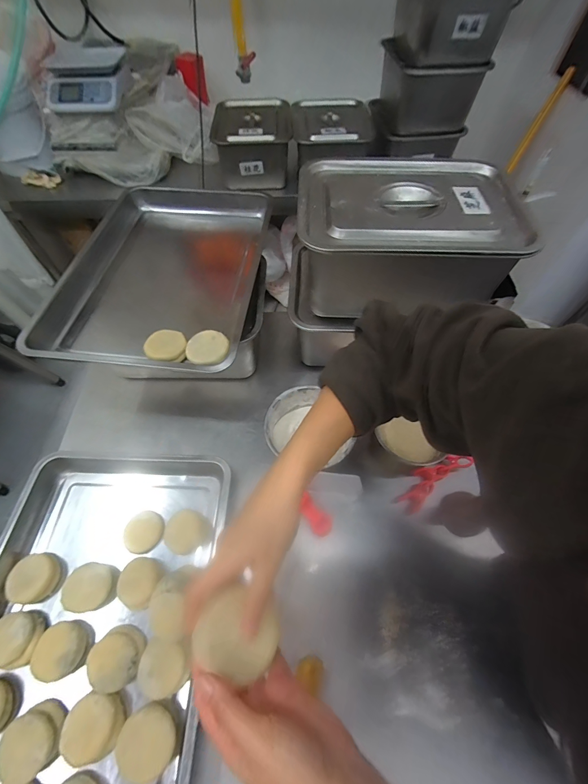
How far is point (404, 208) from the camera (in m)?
0.488
